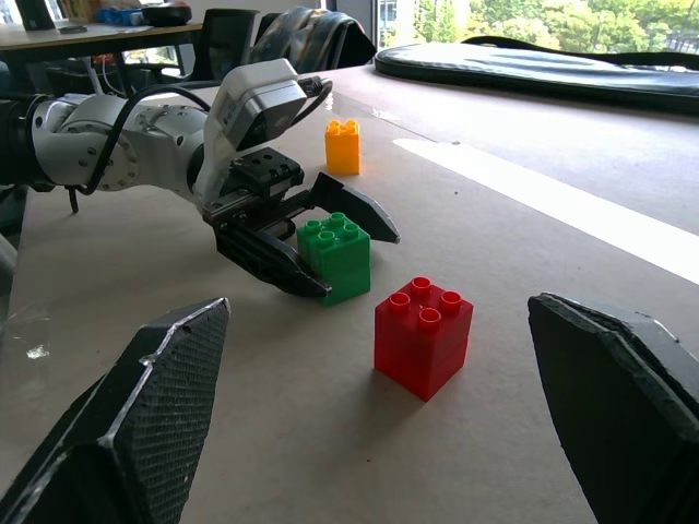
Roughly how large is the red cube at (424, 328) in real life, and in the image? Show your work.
Actual size: about 5.0 cm
Edges: (391, 378), (450, 290)
Size in the image = sqrt((450 - 391)^2 + (378 - 290)^2) = 106 px
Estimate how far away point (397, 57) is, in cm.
78.5
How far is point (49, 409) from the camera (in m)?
0.195
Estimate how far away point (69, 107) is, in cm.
30.2
